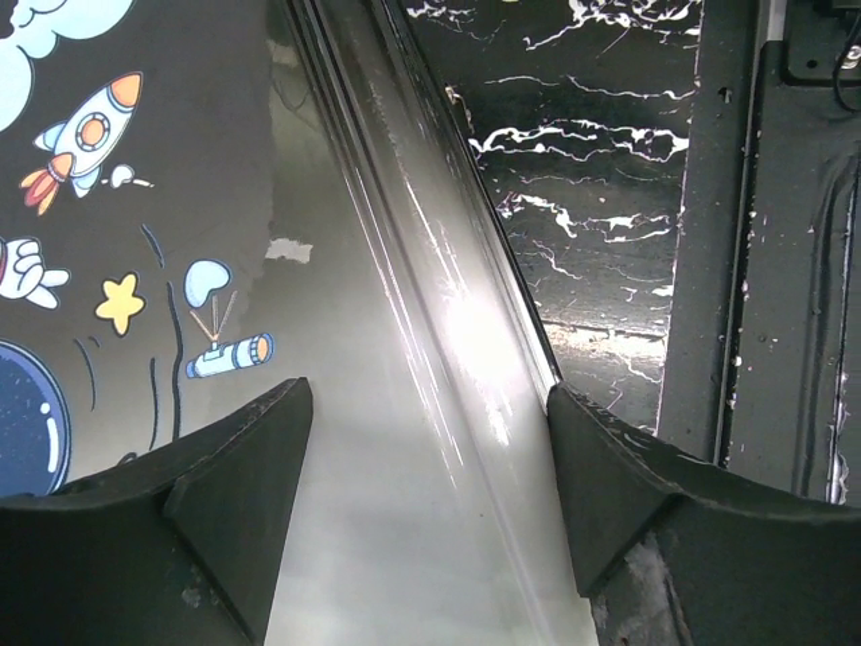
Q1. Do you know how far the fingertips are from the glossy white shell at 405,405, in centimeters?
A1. 0.7

